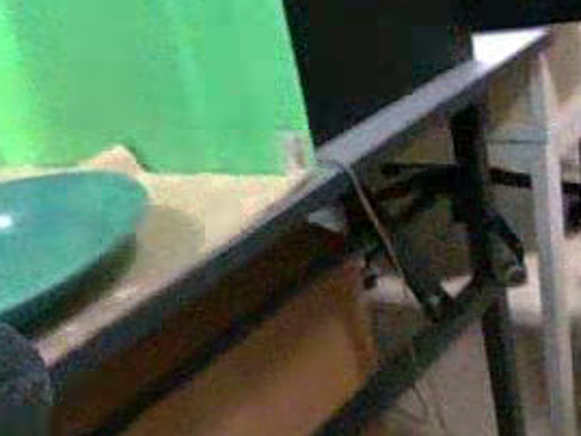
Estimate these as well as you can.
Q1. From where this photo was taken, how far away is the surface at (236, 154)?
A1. 56.9 centimetres

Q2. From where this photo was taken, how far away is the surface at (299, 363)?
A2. 79.6 centimetres

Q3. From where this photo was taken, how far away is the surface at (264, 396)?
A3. 76.0 centimetres

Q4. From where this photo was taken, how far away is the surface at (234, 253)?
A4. 48.2 centimetres

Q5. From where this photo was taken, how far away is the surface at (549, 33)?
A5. 80.0 centimetres

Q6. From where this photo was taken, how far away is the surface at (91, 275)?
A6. 46.9 centimetres

